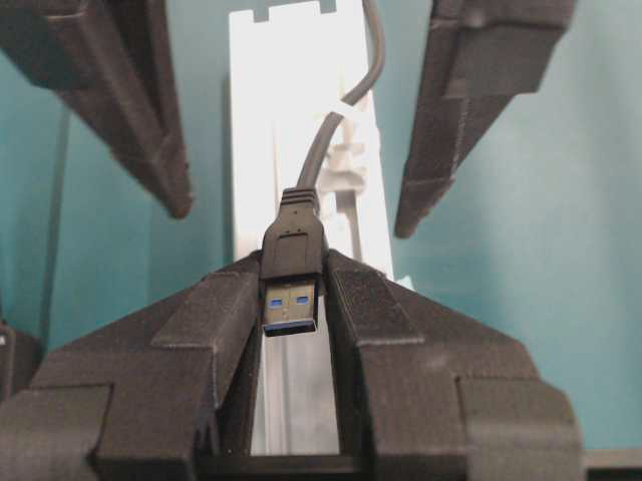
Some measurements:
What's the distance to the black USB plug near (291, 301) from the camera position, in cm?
The camera is 14.8cm from the black USB plug near (291, 301).
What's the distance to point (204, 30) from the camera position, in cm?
The camera is 31.9cm from point (204, 30).
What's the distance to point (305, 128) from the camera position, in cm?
The camera is 26.9cm from point (305, 128).
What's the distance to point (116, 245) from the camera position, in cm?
The camera is 28.3cm from point (116, 245).
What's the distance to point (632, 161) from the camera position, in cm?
The camera is 26.8cm from point (632, 161).
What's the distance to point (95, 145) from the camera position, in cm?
The camera is 30.3cm from point (95, 145).
